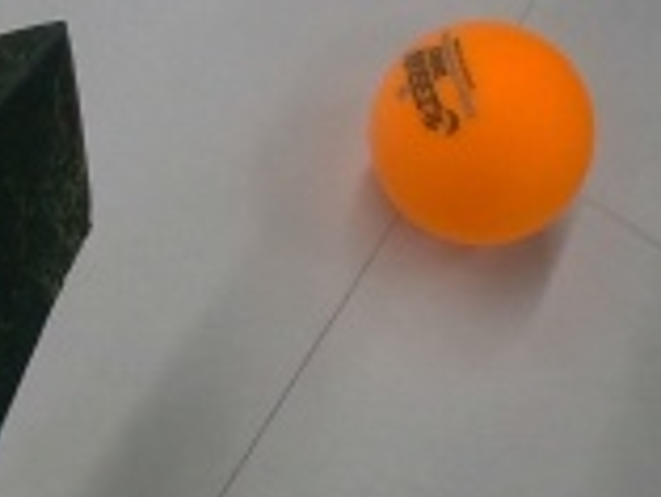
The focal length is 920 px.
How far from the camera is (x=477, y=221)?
0.506 feet

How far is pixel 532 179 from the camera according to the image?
0.490ft

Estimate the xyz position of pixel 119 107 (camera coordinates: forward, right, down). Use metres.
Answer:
(0.175, -0.040, -0.027)

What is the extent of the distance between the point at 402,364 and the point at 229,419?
1.25 inches

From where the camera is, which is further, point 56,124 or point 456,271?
point 456,271

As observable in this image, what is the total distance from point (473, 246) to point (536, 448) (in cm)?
3.9

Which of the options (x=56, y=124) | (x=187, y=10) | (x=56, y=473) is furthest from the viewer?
(x=187, y=10)

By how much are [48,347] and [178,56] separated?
6.4 cm

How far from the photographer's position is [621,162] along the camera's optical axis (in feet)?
0.637

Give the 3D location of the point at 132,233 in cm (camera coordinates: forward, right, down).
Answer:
(16.5, -3.5, -0.3)

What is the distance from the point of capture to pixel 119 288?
0.160 m

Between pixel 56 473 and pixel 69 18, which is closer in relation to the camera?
pixel 56 473

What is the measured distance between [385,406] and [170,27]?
0.088m

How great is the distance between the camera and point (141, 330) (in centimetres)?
15.8

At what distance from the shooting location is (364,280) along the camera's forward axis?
0.170m

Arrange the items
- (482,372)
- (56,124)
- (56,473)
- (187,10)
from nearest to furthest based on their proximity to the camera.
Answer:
(56,124)
(56,473)
(482,372)
(187,10)

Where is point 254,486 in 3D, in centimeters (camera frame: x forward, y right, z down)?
(15.1, -1.2, 3.8)

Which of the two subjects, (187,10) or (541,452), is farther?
(187,10)

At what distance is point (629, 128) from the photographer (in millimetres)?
199

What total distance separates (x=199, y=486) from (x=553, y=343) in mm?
69

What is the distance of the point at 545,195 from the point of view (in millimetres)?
152

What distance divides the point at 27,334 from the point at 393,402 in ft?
0.265

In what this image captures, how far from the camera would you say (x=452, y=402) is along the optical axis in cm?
16.3
